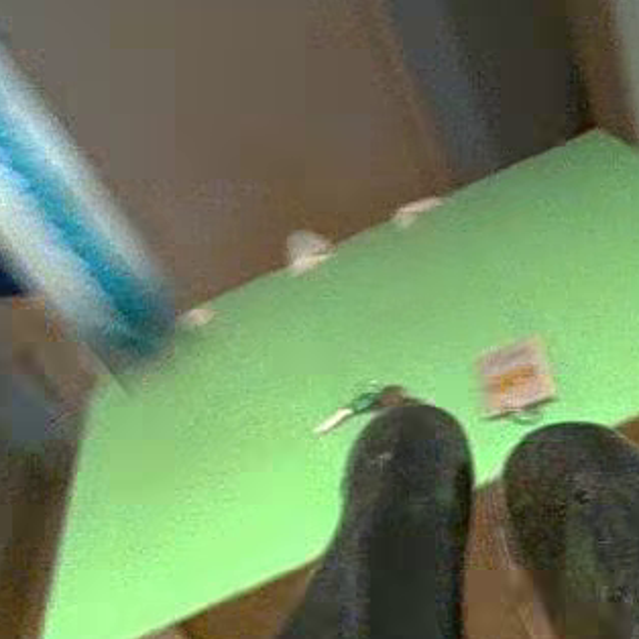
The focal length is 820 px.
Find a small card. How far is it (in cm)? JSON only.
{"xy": [515, 371], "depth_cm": 59.8}
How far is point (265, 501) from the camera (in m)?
0.61
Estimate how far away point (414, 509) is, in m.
0.08
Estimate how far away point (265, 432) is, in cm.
66.4
